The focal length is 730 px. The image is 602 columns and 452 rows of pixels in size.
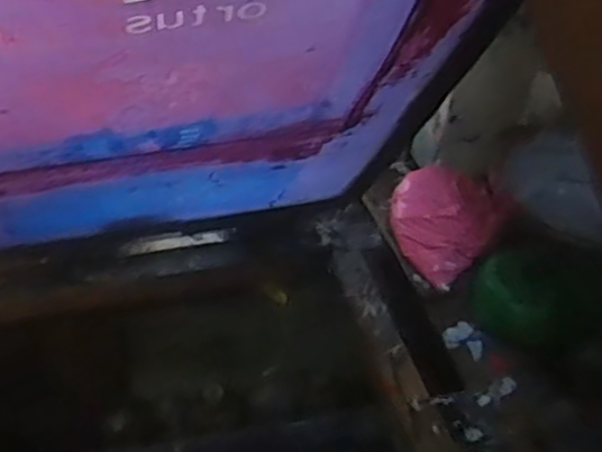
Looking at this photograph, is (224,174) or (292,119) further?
(224,174)

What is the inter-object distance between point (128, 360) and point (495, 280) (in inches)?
22.42

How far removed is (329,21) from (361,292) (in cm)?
42.2

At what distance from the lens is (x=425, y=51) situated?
46.7 cm

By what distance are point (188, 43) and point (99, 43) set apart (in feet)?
0.156

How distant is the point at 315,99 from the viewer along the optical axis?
494mm

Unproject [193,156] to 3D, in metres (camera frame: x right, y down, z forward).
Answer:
(-0.082, -0.053, 0.553)

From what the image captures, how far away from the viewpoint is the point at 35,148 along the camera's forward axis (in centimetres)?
47.7

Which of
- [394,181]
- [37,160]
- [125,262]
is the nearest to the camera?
[37,160]

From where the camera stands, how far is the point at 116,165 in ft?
1.769

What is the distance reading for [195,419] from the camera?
1.090 meters

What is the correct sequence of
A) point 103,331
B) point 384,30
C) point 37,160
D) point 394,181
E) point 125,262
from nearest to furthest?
point 384,30 < point 37,160 < point 125,262 < point 394,181 < point 103,331

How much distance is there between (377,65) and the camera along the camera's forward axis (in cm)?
47.1

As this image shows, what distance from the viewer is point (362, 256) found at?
2.636 ft

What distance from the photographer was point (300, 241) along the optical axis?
0.800 metres

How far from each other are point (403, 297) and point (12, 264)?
0.409 m

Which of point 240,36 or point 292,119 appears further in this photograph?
point 292,119

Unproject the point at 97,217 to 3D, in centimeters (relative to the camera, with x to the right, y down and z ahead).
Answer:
(-18.3, -0.8, 64.3)

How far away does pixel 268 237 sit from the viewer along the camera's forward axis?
795 mm

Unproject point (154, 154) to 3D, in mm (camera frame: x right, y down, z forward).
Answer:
(-108, -53, 533)

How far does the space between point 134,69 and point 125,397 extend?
775mm

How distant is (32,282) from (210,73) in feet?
1.380

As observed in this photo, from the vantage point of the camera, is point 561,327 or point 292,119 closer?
point 292,119
